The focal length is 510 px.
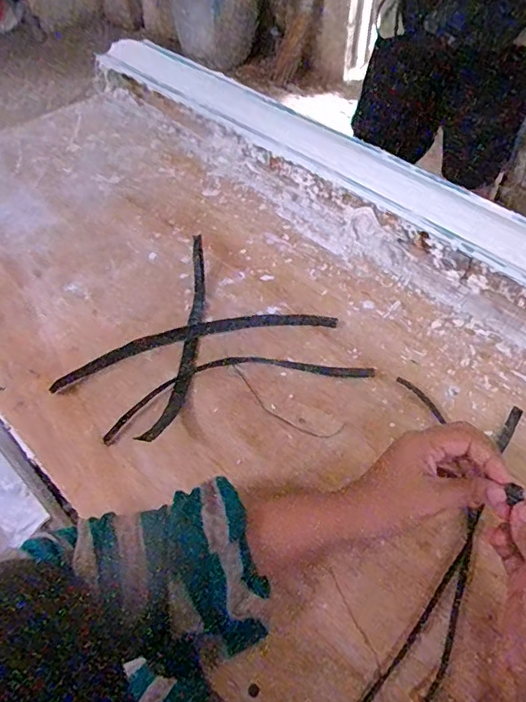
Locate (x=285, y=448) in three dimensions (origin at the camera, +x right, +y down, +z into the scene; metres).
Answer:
(0.021, 0.091, 0.475)

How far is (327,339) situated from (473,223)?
0.773 ft

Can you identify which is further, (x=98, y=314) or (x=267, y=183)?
(x=267, y=183)

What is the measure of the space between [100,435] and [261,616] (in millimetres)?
221

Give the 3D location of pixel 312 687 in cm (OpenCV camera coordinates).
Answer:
(3.4, 23.4, 35.5)

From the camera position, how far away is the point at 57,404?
49.7cm

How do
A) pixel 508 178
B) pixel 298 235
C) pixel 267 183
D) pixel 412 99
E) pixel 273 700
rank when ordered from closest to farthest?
pixel 273 700 → pixel 298 235 → pixel 267 183 → pixel 412 99 → pixel 508 178

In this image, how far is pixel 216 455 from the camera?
0.466m

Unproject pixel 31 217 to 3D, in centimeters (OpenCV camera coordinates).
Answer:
(-31.0, -17.8, 68.3)

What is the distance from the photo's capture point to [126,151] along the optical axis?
796mm

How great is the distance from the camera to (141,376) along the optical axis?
51.2 cm

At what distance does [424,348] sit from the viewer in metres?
0.549

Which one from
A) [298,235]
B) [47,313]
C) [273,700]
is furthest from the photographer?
[298,235]

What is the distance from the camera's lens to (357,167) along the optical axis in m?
0.694

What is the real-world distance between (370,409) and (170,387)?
0.648 feet

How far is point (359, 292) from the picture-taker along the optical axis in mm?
602

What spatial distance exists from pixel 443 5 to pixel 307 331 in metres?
0.773

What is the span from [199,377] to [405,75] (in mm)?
896

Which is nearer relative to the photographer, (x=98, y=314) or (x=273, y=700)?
(x=273, y=700)

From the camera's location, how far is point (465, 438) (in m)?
0.366

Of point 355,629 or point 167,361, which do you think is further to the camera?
point 167,361

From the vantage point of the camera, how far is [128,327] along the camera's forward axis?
568mm

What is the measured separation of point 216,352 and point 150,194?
12.23 inches
